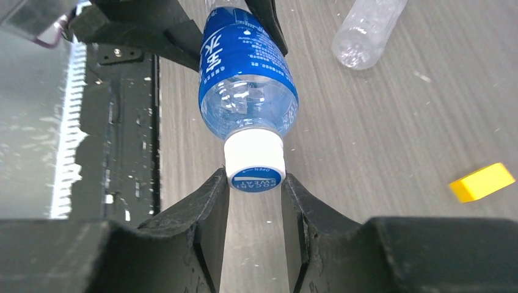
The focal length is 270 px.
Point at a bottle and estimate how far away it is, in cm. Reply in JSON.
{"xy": [247, 96], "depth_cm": 13.6}
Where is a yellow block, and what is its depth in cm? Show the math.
Location: (492, 178)
Edge pixels: (476, 171), (487, 194)
Apparent size = √((487 − 476)² + (194 − 171)²) = 25 px
Physical size ≈ 2.7 cm
Distance from the camera = focal length × physical size ÷ apparent size = 270 × 2.7 ÷ 25 = 29.2 cm
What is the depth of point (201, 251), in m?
0.08
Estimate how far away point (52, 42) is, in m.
0.42
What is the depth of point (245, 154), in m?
0.12
